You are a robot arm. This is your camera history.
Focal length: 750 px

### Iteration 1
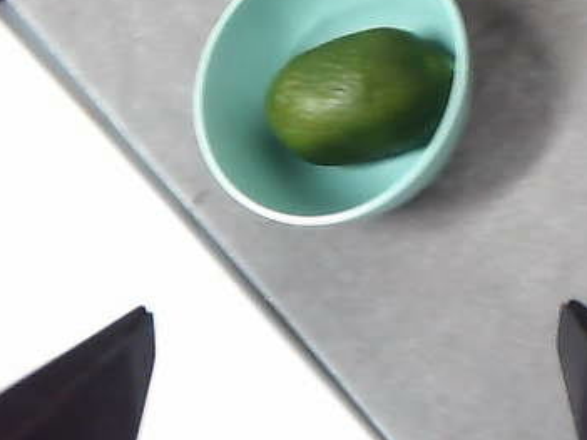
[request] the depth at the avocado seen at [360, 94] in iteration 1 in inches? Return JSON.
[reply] {"estimate_in": 11.7}

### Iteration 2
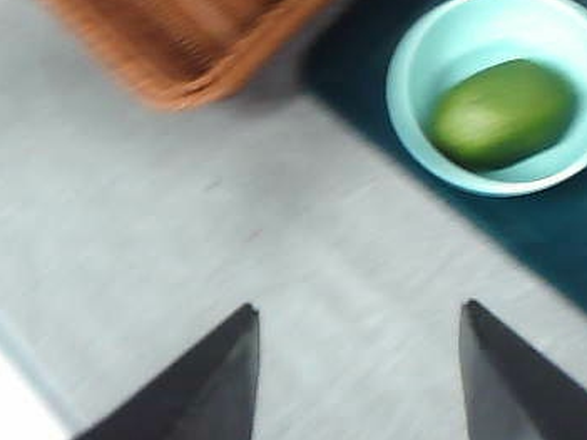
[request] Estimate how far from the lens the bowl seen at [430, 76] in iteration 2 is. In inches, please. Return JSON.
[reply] {"estimate_in": 17.0}

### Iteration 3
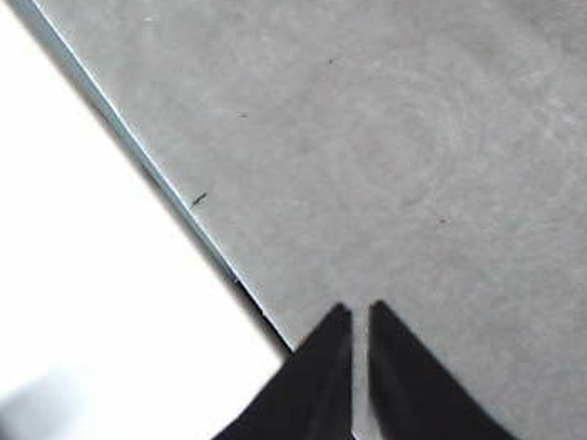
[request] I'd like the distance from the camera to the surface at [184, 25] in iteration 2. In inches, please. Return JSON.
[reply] {"estimate_in": 20.1}
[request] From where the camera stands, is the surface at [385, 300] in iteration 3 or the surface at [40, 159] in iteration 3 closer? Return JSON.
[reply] {"estimate": "surface at [385, 300] in iteration 3"}
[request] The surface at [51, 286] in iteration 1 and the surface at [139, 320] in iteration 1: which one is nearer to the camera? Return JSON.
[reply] {"estimate": "surface at [139, 320] in iteration 1"}
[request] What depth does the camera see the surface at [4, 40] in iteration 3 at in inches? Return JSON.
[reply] {"estimate_in": 17.0}
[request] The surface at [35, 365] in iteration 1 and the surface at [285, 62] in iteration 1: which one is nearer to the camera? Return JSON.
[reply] {"estimate": "surface at [285, 62] in iteration 1"}
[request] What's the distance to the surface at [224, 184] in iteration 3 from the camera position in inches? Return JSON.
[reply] {"estimate_in": 14.4}
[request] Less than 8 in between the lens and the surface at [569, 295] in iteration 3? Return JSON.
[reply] {"estimate": false}
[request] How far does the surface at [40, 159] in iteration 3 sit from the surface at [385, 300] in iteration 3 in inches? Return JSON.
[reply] {"estimate_in": 7.8}
